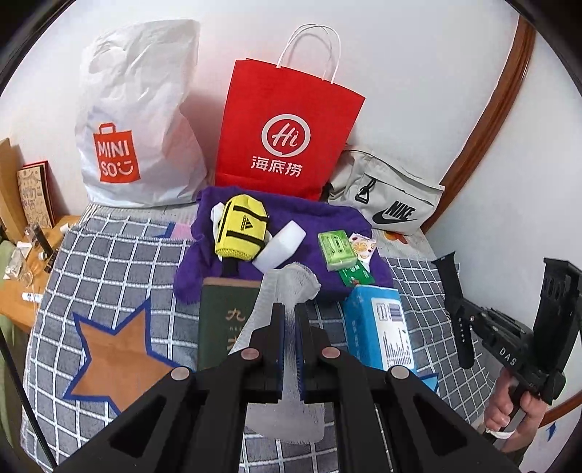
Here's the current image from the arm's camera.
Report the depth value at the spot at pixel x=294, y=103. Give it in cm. 30.7
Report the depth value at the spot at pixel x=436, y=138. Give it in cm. 49.8
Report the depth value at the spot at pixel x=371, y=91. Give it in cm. 39.2
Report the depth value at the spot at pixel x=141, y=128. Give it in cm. 21.7
